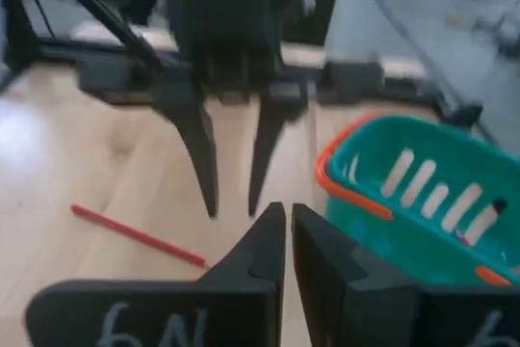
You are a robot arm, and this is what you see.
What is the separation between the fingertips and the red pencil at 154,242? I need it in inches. 10 in.
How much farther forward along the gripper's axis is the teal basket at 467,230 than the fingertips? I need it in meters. 0.22 m.
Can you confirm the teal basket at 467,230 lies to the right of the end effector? Yep.
